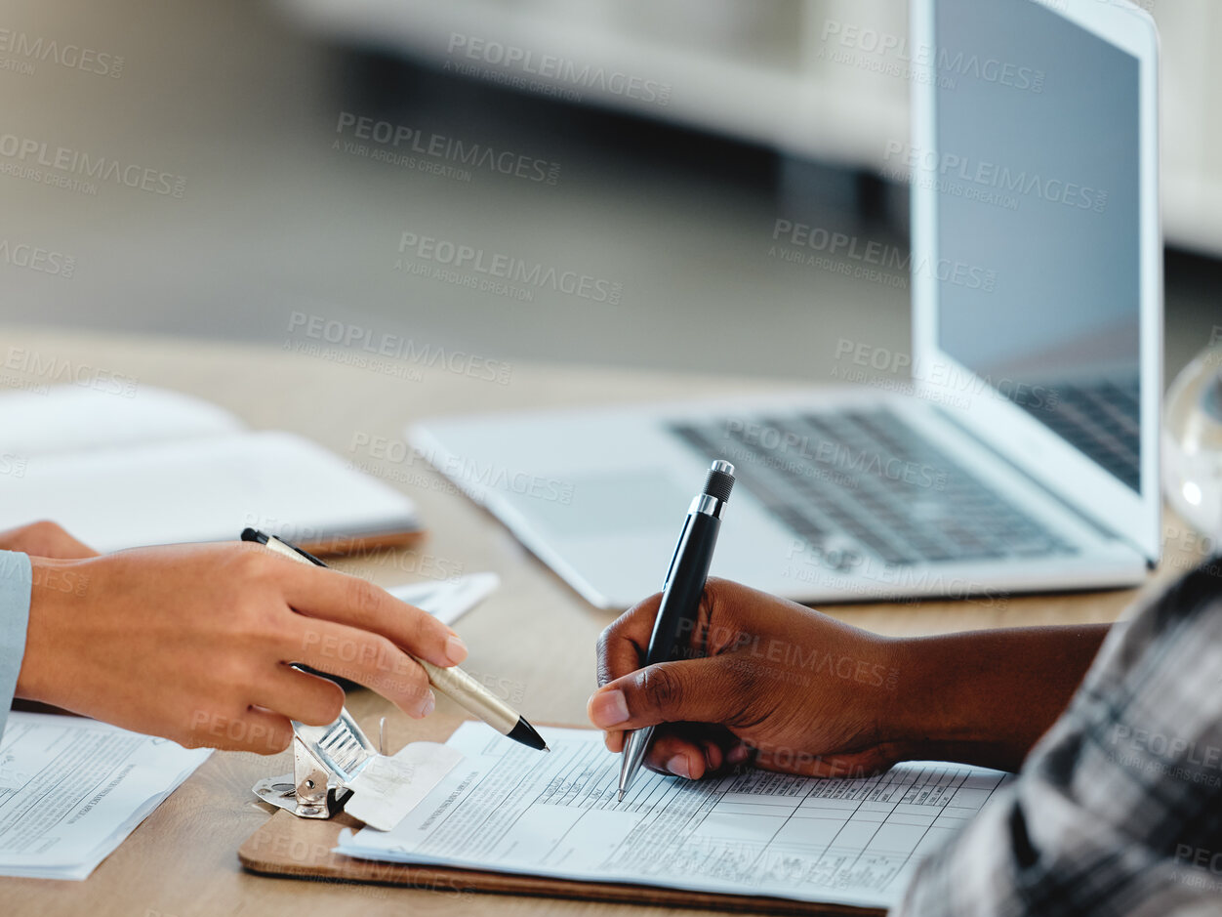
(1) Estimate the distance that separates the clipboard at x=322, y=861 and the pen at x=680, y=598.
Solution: 15.1 cm
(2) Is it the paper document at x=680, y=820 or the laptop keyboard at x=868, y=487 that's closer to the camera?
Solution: The paper document
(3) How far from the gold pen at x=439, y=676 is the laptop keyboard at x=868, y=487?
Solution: 32.3 cm
